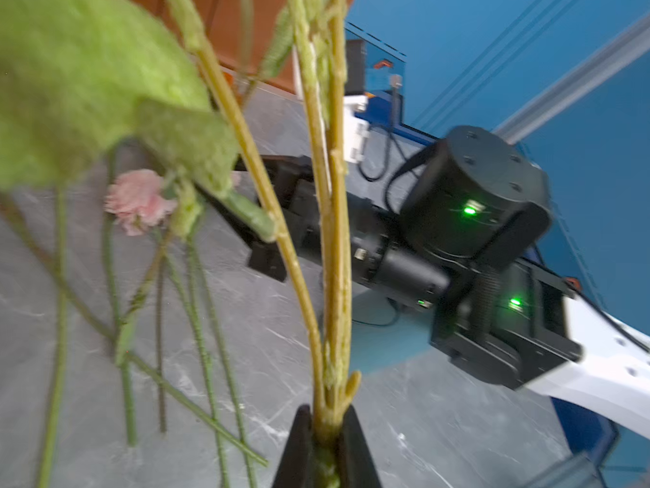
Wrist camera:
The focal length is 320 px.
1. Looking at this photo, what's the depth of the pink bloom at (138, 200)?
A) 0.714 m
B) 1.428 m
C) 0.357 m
C
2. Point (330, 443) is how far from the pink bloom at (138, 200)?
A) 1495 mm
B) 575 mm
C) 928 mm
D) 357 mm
D
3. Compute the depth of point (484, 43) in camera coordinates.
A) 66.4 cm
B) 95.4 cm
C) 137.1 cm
A
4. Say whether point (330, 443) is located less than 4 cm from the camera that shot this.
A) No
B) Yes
A
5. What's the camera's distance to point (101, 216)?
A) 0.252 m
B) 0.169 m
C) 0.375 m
C
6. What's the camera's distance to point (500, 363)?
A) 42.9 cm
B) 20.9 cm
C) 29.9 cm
B
